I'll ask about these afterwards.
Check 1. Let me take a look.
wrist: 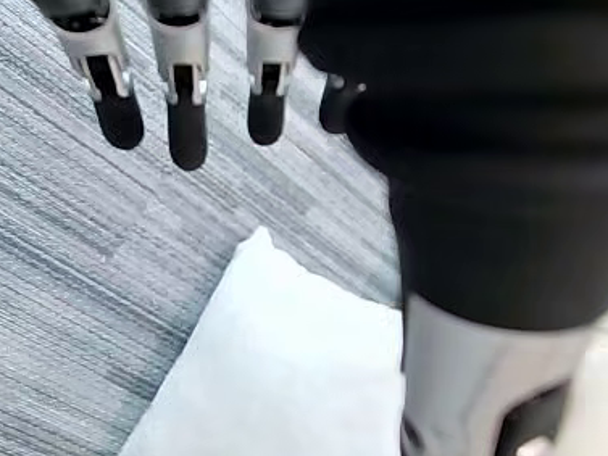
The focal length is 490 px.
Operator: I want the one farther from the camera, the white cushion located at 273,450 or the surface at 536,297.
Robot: My answer is the white cushion located at 273,450.
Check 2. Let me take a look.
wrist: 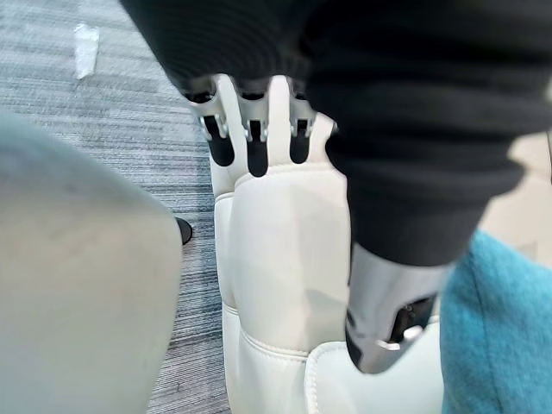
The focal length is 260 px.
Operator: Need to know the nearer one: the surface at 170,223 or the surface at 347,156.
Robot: Closer: the surface at 347,156
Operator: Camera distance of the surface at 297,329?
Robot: 26.9 centimetres.
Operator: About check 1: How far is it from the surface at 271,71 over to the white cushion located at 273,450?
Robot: Estimated: 38.3 centimetres.
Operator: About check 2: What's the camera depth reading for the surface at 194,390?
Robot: The surface at 194,390 sits about 57.4 centimetres away.
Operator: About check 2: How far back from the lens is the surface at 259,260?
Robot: The surface at 259,260 sits about 30.2 centimetres away.
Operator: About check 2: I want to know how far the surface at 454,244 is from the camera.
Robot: Around 6.2 centimetres.
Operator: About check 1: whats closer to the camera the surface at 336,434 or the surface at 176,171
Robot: the surface at 336,434
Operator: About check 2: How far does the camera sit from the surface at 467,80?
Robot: Approximately 4.8 centimetres.
